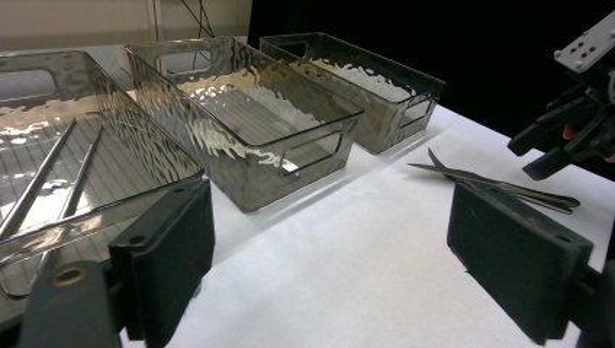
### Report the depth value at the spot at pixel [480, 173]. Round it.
43 centimeters.

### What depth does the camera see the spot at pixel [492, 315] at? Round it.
26 centimeters.

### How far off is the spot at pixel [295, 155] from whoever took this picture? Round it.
38 centimeters.

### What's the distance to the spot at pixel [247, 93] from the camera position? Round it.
49 centimeters.

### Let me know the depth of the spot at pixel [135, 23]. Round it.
129 centimeters.

